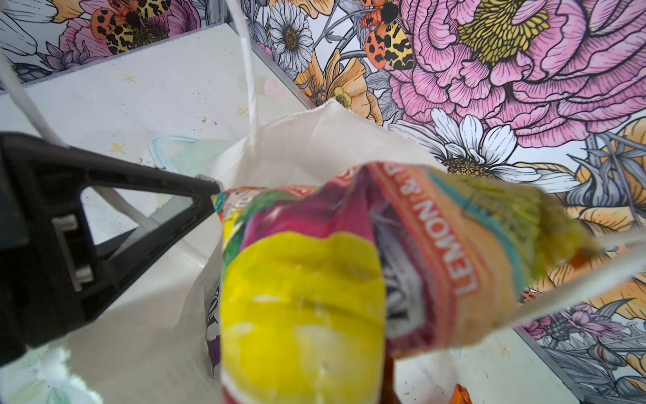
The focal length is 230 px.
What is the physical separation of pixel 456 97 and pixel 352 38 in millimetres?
203

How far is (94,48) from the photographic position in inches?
17.46

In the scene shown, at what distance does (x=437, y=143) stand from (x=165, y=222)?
434 millimetres

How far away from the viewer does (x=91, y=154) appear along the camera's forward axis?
86mm

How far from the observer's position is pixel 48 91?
0.366 meters

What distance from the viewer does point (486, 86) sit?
33.5 cm

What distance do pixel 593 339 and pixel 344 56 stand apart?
0.690m

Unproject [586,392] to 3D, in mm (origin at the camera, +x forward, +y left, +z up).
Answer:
(511, -595, -401)

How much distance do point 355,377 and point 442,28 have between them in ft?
1.369

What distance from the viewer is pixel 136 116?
39.6 centimetres

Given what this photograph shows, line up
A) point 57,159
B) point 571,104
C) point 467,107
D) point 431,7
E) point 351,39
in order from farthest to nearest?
point 351,39 → point 467,107 → point 431,7 → point 571,104 → point 57,159

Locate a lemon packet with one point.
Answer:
(303, 280)

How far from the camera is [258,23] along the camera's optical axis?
0.550 metres

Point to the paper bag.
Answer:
(317,136)

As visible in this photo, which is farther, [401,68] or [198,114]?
[198,114]

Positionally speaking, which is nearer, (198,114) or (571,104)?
(571,104)

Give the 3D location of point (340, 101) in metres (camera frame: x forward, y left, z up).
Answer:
(0.514, -0.038, 0.203)

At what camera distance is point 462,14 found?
31.3 cm

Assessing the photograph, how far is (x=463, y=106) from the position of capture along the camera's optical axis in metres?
0.367
